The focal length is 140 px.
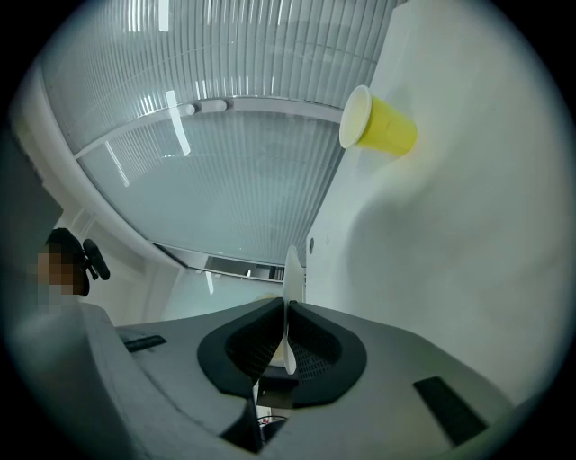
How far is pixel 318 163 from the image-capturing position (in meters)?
0.421

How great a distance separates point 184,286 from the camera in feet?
5.471

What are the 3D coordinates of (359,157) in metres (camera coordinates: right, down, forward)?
(0.143, -0.146, 0.240)

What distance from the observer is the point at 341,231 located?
300 mm

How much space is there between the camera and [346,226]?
280mm

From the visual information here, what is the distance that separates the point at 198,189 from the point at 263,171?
32.3cm

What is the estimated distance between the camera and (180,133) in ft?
1.068

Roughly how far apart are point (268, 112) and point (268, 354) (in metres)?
0.464

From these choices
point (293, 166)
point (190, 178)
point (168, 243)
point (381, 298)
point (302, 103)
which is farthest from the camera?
point (168, 243)

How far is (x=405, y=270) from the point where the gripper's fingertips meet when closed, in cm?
13.9

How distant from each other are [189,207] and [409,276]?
86.8 centimetres

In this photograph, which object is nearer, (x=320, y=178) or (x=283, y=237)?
(x=320, y=178)

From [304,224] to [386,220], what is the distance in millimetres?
528

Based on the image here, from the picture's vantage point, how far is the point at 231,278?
187.9 cm

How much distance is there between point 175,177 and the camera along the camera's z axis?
18.63 inches

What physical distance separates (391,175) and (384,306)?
176 millimetres

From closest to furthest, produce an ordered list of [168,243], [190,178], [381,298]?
1. [381,298]
2. [190,178]
3. [168,243]

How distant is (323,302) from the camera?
0.338 meters

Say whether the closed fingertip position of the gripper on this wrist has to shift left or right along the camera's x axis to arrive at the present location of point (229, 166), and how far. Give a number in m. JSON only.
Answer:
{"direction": "left", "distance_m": 0.208}

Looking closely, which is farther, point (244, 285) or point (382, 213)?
point (244, 285)

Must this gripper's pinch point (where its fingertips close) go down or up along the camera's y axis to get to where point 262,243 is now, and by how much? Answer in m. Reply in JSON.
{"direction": "down", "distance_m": 0.045}

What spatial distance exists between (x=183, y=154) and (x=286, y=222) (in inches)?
21.26

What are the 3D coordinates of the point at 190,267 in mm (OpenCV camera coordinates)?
(-1613, 623, 1889)

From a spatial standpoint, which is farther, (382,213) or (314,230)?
(314,230)

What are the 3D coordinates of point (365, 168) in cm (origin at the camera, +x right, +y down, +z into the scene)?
(14.0, -11.2, 21.7)

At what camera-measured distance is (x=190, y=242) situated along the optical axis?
0.981 meters

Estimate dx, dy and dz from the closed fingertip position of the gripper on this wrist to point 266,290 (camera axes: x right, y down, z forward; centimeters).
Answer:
(-31.1, 82.6, 171.9)
